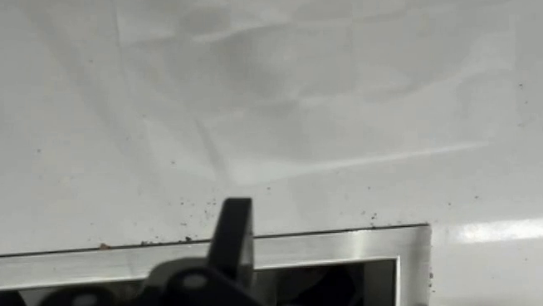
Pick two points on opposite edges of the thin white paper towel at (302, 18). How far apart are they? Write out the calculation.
Real span ≈ 17.6 cm
Edge pixels: (118, 21), (511, 15)
Span in the image = √((511 - 118)² + (21 - 15)²) = 393 px
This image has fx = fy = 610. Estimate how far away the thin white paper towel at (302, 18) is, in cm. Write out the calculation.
Depth = focal length × real span / span in the image = 610 × 17.6 / 393 = 27.3 cm
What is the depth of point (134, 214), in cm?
29.1
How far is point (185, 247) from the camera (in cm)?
29.9
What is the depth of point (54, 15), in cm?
25.9
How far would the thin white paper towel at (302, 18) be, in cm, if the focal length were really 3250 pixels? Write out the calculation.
Depth = focal length × real span / span in the image = 3250 × 17.6 / 393 = 145.5 cm
